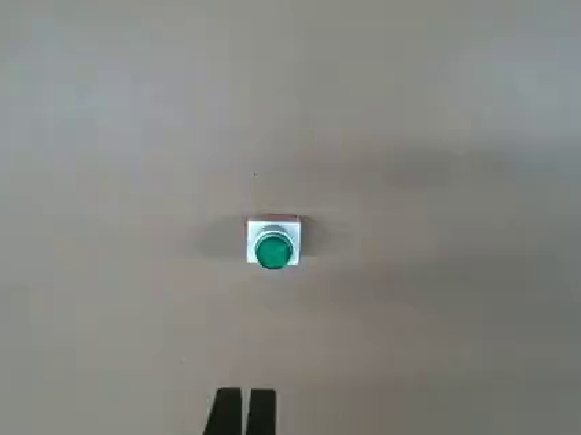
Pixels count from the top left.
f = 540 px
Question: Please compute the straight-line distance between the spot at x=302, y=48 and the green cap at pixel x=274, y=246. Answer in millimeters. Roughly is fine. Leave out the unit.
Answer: 152

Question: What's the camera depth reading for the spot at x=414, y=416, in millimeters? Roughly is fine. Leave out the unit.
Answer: 441

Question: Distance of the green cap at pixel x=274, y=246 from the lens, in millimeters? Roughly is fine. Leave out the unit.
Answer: 341

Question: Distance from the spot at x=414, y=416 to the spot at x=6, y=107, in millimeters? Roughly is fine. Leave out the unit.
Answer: 404

